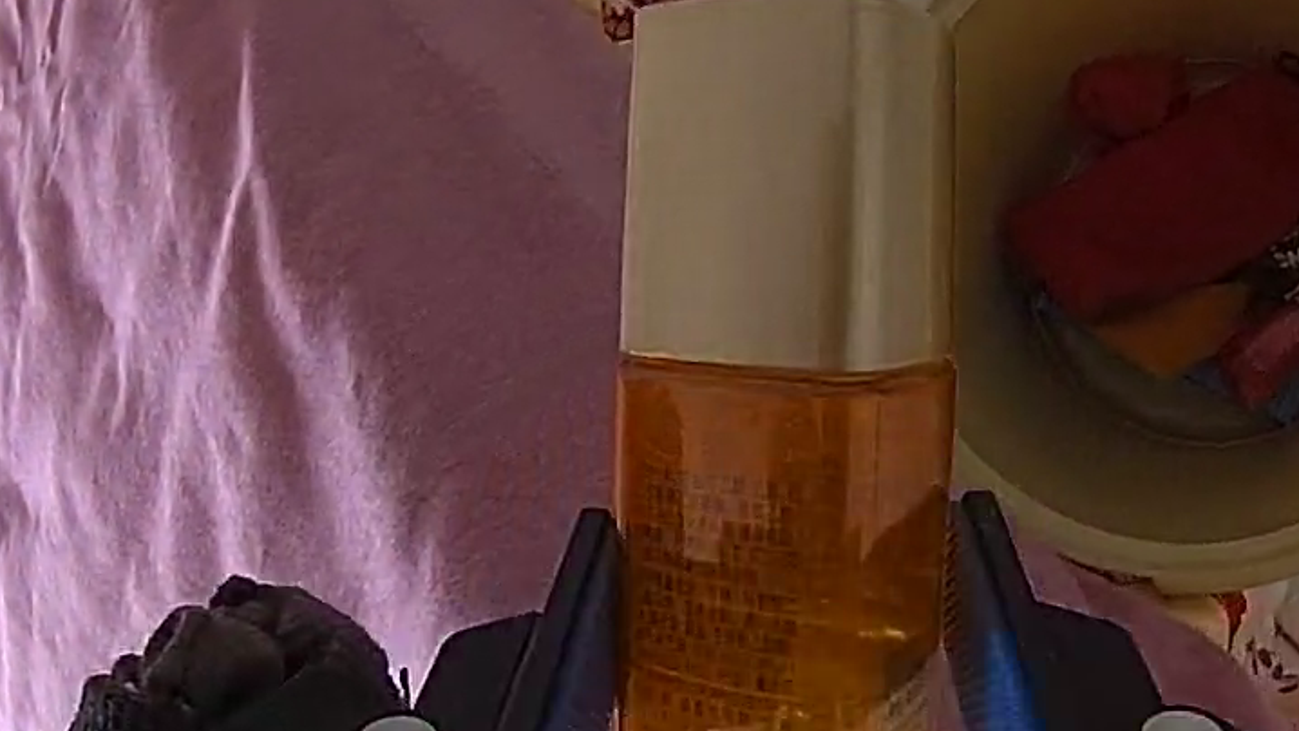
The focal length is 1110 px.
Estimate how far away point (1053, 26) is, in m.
0.541
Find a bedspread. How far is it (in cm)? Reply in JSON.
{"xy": [156, 178], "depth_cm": 32.0}
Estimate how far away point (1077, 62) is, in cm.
59.9
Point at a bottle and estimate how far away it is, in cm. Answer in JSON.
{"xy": [789, 382], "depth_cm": 10.0}
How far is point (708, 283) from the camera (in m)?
0.103
